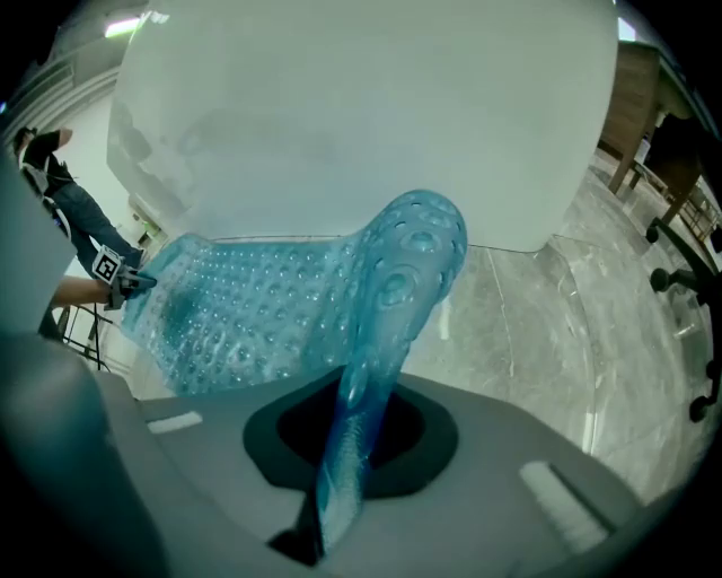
Could you check if the point at [288, 270] is closer to the camera than 19 centimeters?
Answer: No
quick q: the point at [413, 361] under 11 centimeters from the cam?
Answer: No
How far is the point at [334, 160] to the point at [413, 361]?
Answer: About 28.7 centimeters
What's the camera-distance offset of the point at [232, 196] beyond the point at [375, 128]?
Answer: About 14.0 centimeters
